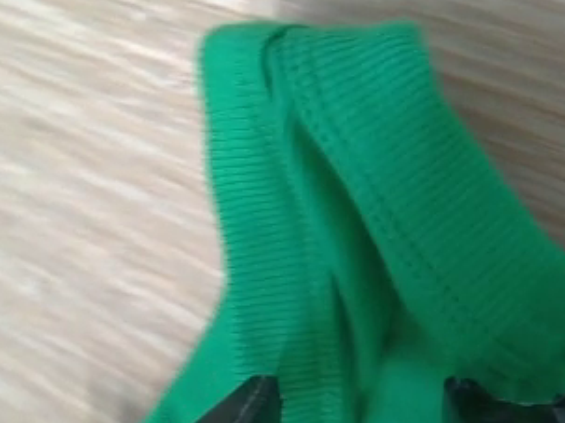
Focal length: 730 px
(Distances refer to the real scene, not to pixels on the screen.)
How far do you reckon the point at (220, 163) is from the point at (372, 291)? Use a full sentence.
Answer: The distance of the point at (220, 163) from the point at (372, 291) is about 4cm.
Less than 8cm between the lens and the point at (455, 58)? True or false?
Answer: False.
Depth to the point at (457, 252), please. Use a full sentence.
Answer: The z-distance from the camera to the point at (457, 252) is 13cm.
